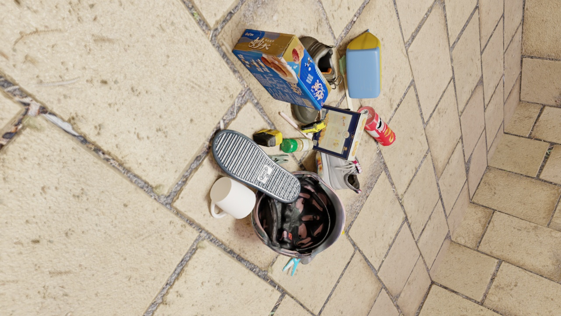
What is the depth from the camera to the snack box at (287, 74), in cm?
94.9
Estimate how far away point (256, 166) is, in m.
0.96
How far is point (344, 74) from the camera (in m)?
1.30
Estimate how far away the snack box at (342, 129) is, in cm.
120.7
